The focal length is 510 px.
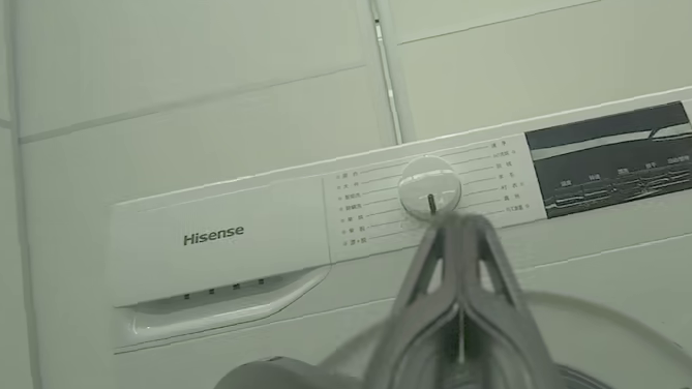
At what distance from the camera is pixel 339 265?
1.349ft

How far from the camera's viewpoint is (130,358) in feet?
1.456

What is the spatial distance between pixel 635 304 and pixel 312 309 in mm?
251

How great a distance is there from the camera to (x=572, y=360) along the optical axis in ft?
1.257

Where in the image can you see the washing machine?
(220, 237)

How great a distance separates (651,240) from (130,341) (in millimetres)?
417

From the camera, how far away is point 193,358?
0.430m

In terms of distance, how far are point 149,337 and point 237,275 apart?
0.279 ft

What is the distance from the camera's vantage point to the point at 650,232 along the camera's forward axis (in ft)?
1.169

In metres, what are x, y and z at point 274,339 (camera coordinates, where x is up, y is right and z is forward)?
(-0.111, -0.052, 0.416)

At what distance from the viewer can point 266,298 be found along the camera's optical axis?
0.419m

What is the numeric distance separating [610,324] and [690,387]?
8.3 cm

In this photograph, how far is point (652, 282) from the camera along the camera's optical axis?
13.88 inches

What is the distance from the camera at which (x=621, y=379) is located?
1.219 feet

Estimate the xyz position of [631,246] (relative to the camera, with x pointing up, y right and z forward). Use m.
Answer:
(-0.042, 0.222, 0.360)
